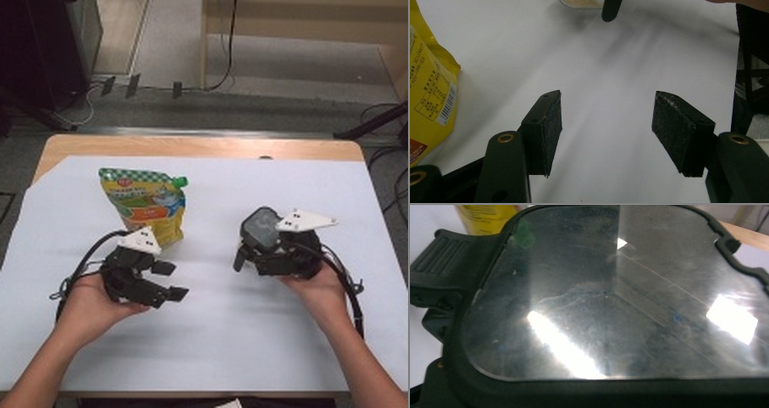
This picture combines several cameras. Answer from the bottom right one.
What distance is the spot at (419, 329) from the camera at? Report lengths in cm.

17.8

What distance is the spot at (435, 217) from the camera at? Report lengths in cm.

31.5

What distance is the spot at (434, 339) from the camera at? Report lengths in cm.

17.1

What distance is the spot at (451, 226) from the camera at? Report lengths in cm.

29.5

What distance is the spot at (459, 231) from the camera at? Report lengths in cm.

28.6

